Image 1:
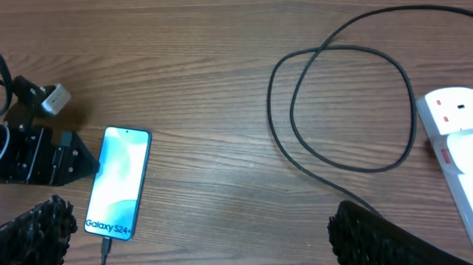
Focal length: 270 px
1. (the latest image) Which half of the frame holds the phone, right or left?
Left.
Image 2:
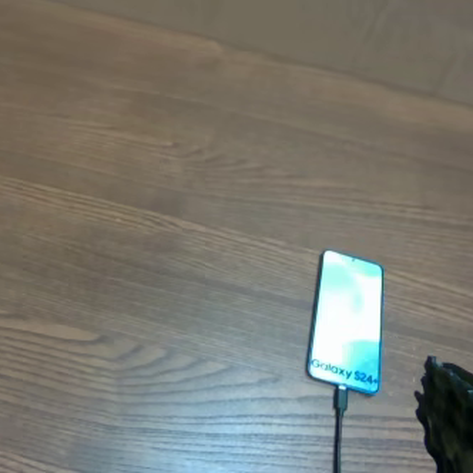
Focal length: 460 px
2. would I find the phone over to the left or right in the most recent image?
Right.
